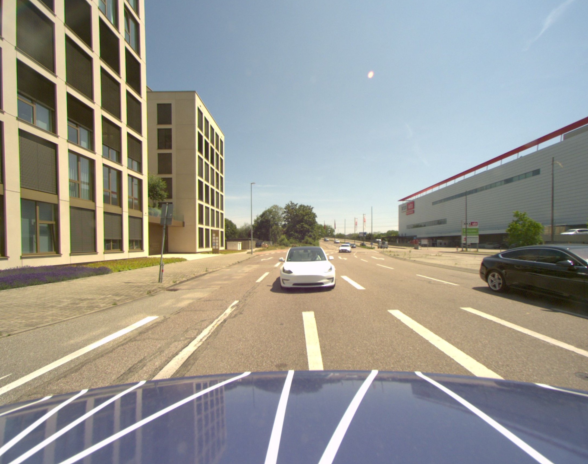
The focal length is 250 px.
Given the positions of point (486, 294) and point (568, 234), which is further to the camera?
point (568, 234)

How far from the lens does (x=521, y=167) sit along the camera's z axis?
76012 mm

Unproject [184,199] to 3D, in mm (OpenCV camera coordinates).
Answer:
(-15675, -4463, 35315)

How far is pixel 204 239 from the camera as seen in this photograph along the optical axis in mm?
37951

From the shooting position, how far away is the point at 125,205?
20.4 meters

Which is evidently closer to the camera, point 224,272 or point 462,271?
point 462,271

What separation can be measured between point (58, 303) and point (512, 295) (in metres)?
13.7

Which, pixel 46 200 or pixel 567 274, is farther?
pixel 46 200

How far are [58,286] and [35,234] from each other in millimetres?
6059

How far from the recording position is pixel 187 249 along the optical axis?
3501 cm

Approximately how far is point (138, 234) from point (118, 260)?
3.60 metres

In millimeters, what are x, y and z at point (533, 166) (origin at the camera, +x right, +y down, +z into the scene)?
(67946, -18359, 72154)

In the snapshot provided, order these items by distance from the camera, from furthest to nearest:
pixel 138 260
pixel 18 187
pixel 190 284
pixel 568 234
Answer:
pixel 568 234, pixel 138 260, pixel 18 187, pixel 190 284

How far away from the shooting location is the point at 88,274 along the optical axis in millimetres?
11585

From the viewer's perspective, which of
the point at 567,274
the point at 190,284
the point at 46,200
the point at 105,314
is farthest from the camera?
the point at 46,200

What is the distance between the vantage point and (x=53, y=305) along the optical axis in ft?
23.5

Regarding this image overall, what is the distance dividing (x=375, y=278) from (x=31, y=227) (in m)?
18.4

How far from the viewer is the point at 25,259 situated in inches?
492

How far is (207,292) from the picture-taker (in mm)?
9263

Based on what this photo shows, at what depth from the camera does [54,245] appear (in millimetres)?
14441

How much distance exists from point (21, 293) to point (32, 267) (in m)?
6.17

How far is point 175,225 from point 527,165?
95280 millimetres

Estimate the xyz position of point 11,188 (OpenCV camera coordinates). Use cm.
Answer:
(-1391, -212, 1219)
